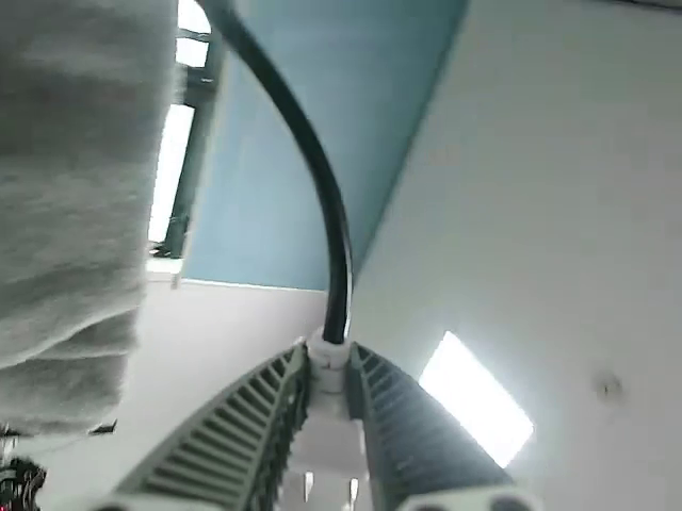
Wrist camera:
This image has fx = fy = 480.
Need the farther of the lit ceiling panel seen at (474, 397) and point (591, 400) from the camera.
The lit ceiling panel seen at (474, 397).

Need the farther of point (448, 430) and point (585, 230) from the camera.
Point (585, 230).

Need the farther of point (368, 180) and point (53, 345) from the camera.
Point (368, 180).

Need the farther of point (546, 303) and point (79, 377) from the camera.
Point (546, 303).

